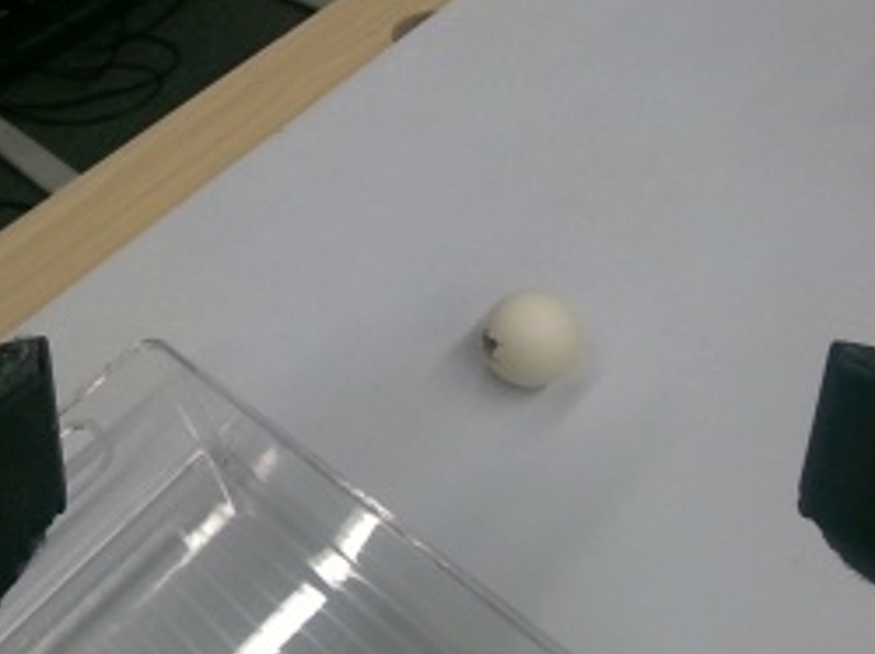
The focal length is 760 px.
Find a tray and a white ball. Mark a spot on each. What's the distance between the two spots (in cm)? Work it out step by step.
Tray: pixel (232, 603), depth ~ 29.1 cm
White ball: pixel (530, 330), depth ~ 30.5 cm
Gap in the image plane ~ 15.7 cm
Depth gap = 30.5 - 29.1 = 1.4 cm
Total distance = sqrt(gap in the image plane**2 + depth gap**2) = sqrt(15.7**2 + 1.4**2) = 15.8 cm
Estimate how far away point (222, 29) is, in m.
1.817
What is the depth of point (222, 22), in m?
1.837
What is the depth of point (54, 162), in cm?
155.3
